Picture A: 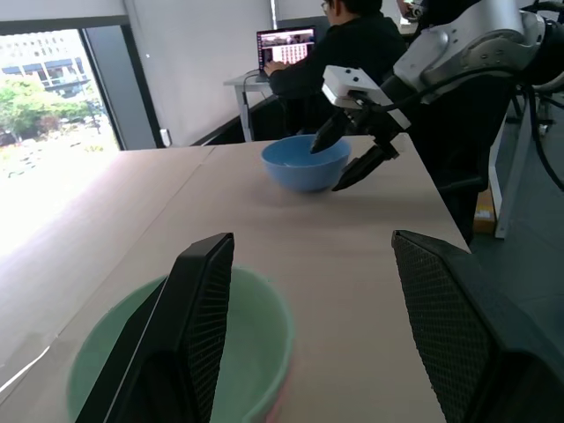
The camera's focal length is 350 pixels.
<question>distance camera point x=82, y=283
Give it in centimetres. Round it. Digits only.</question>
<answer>37</answer>
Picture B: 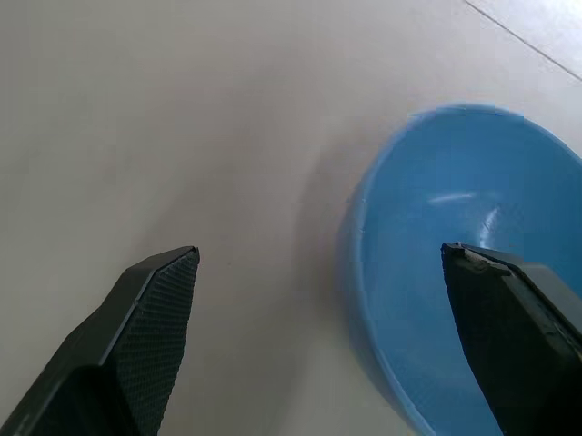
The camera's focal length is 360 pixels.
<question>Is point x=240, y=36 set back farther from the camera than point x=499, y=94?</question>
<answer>Nope.</answer>
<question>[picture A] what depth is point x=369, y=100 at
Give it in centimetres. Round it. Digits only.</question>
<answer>34</answer>
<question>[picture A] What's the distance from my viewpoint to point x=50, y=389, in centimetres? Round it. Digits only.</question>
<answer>26</answer>
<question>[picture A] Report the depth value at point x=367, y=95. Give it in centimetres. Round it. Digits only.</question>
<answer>34</answer>
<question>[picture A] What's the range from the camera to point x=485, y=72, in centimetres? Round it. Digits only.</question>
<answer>32</answer>
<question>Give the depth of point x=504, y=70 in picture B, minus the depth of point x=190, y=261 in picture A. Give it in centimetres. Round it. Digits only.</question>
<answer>17</answer>
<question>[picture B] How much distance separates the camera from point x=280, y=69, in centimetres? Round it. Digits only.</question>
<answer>18</answer>
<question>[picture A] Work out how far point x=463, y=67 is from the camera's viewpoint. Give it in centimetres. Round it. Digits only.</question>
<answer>32</answer>
